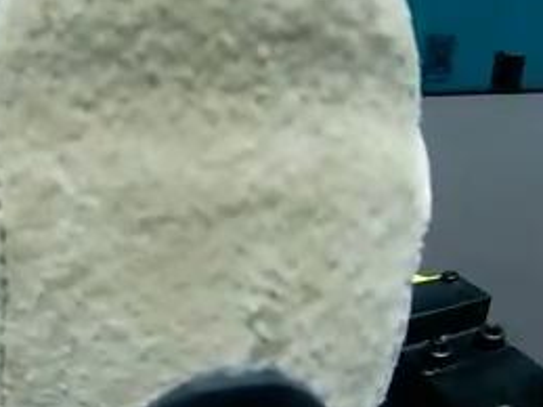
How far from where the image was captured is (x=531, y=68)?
1.545 feet

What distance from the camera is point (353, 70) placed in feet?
0.169

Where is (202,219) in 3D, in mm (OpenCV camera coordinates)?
(-7, 2, 47)

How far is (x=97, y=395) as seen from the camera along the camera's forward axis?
0.157 feet

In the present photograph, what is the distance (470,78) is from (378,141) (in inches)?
17.83

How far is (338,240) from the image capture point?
53mm

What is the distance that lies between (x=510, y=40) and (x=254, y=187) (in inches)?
20.12

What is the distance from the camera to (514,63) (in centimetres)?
45.6

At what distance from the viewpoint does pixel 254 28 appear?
4.5cm

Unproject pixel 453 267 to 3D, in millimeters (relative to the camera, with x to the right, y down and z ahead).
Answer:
(82, 32, 187)

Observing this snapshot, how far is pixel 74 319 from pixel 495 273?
185 mm

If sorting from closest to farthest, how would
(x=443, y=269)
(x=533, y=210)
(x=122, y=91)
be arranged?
1. (x=122, y=91)
2. (x=443, y=269)
3. (x=533, y=210)

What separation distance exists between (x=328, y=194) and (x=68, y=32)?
0.034 m

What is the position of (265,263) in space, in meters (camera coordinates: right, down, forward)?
(-0.001, 0.007, 0.050)

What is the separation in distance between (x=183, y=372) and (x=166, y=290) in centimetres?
1.0

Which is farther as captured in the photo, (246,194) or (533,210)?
(533,210)

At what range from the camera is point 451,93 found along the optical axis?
0.440 metres

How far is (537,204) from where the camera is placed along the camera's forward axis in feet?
0.788

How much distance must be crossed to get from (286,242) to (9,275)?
0.105 feet

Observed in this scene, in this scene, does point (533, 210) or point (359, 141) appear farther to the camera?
point (533, 210)

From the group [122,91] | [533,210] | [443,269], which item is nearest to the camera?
[122,91]

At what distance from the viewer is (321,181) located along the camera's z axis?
0.051 m
